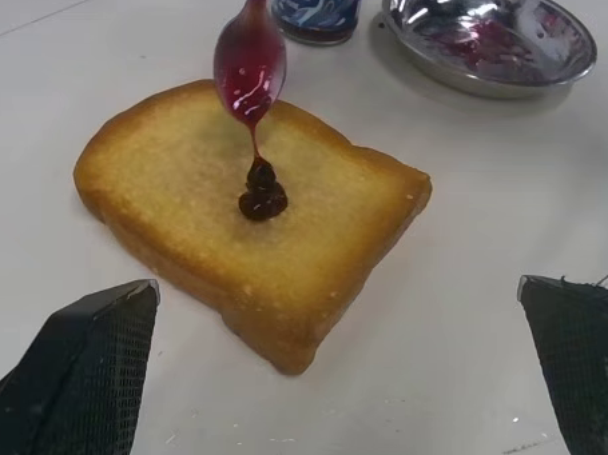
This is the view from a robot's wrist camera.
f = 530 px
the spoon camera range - 19.8 centimetres
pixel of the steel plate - 488,32
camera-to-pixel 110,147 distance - 23.0 centimetres
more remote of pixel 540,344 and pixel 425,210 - pixel 425,210
